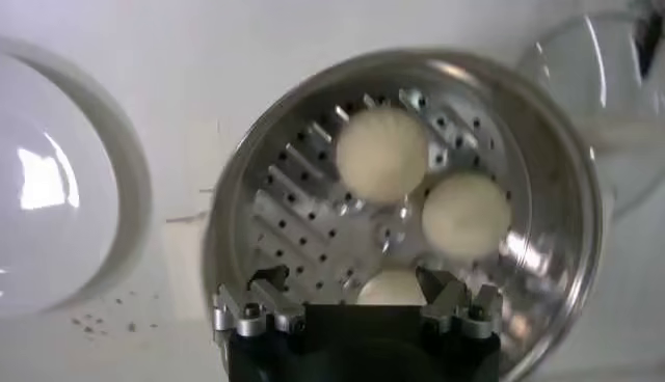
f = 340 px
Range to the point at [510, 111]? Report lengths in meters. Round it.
It's 0.28 meters away.
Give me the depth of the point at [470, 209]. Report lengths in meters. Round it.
Close to 0.28 meters.
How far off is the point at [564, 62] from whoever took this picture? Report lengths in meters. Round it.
0.44 meters from the camera.
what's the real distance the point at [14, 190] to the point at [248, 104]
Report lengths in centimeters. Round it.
Looks like 30 centimeters.
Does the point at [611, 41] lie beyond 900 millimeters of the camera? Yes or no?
No
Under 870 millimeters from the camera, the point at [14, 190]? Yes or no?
Yes
